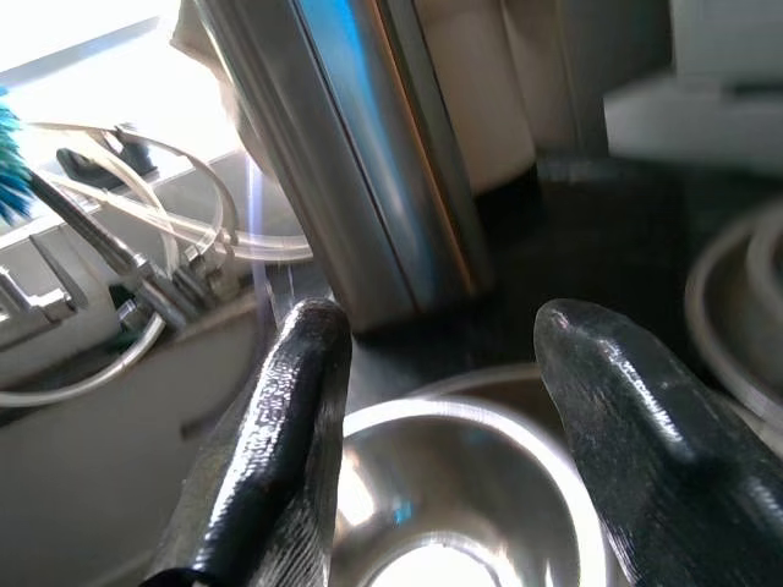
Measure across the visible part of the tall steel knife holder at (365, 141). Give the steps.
Actual span ~ 11.0 cm
Endpoints: (274, 170), (447, 116)
Span in pixels = sqrt((447 - 274)**2 + (170 - 116)**2) = 181 px
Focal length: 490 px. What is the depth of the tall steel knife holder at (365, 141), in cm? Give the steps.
Depth = focal length * actual span / span in pixels = 490 * 11.0 / 181 = 29.8 cm
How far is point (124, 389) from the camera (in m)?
0.480
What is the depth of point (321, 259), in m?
0.328
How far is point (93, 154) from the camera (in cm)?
46.5
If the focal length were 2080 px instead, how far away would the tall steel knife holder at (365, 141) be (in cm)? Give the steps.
Depth = focal length * actual span / span in pixels = 2080 * 11.0 / 181 = 126.4 cm
